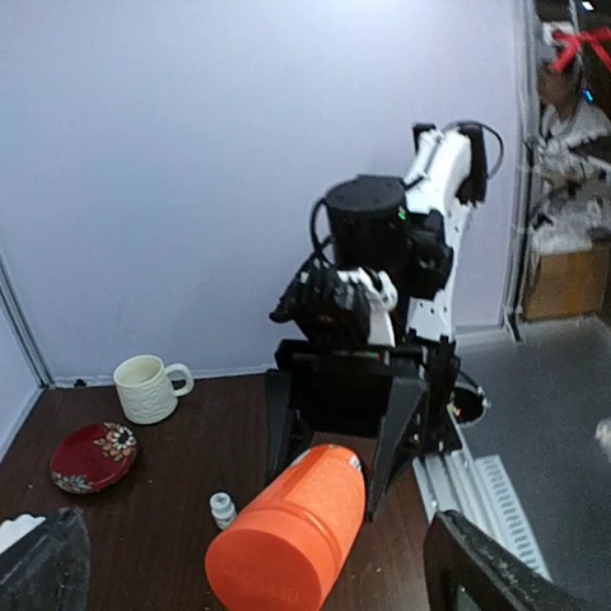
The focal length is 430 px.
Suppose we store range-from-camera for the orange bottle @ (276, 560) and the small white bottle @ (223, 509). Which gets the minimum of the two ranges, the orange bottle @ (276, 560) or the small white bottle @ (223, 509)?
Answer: The orange bottle.
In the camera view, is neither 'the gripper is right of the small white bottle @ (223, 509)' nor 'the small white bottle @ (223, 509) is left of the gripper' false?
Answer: Yes.
